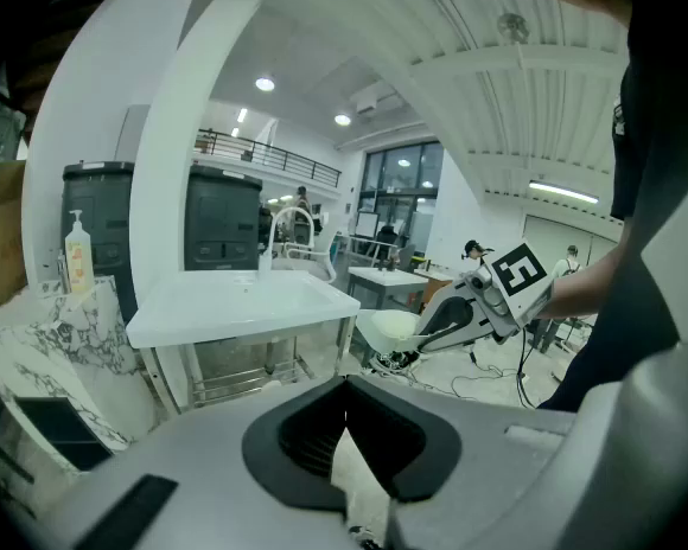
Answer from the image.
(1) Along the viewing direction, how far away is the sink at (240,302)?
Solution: 71.8 cm, roughly.
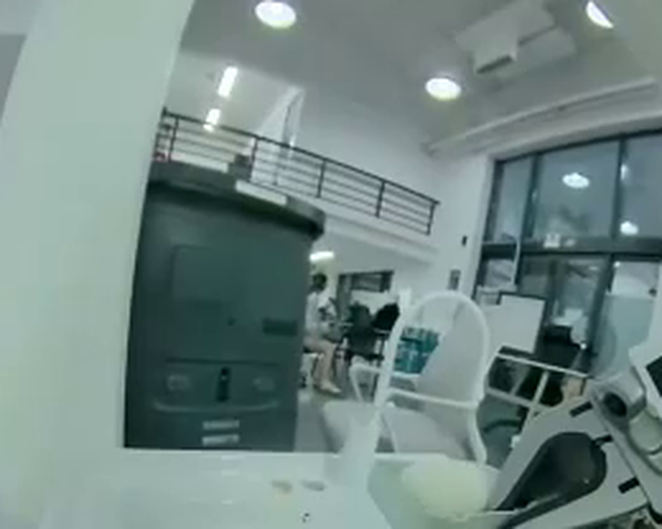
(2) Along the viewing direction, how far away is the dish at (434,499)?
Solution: 21.5 cm, roughly.
